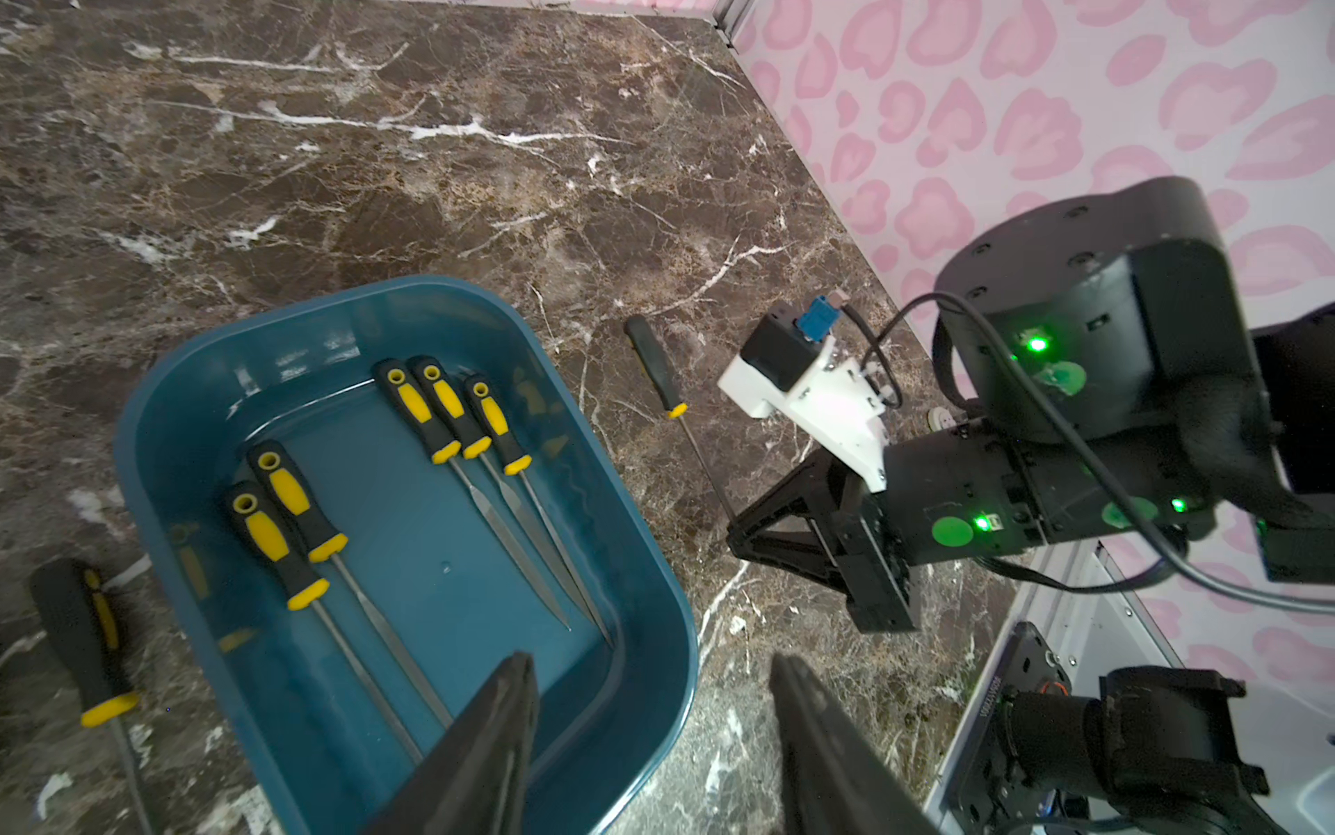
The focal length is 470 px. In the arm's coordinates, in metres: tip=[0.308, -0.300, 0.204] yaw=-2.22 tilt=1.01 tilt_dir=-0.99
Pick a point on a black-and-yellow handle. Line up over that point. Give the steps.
Black-and-yellow handle: at (261, 529)
Where the gripper would land: (485, 670)
Error right in the picture: about -0.109 m
Error up in the picture: about 0.054 m
Picture right, in the arm's axes = (cos(yaw), sin(yaw)) = (cos(-2.22), sin(-2.22)) = (-0.605, -0.797)
Picture up, in the arm's axes = (-sin(yaw), cos(yaw)) = (0.797, -0.605)
Move = error right * picture right + error up * picture up = -0.109 * (-0.605, -0.797) + 0.054 * (0.797, -0.605) = (0.109, 0.054) m
Target = tip + move = (0.308, -0.300) + (0.109, 0.054) = (0.417, -0.246) m
Length of the move = sqrt(0.109^2 + 0.054^2) = 0.122 m
Lined up before the move (within 0.02 m)? 0.122 >= 0.02, so no
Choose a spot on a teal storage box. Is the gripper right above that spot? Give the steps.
Teal storage box: at (275, 375)
Where the gripper would land: (485, 670)
Error right in the picture: about -0.121 m
Error up in the picture: about 0.120 m
Picture right, in the arm's axes = (cos(yaw), sin(yaw)) = (cos(-2.22), sin(-2.22)) = (-0.605, -0.797)
Picture up, in the arm's axes = (-sin(yaw), cos(yaw)) = (0.797, -0.605)
Move = error right * picture right + error up * picture up = -0.121 * (-0.605, -0.797) + 0.120 * (0.797, -0.605) = (0.169, 0.024) m
Target = tip + move = (0.308, -0.300) + (0.169, 0.024) = (0.477, -0.276) m
Length of the move = sqrt(0.169^2 + 0.024^2) = 0.171 m
Lined up (within 0.02 m)? 0.171 >= 0.02, so no
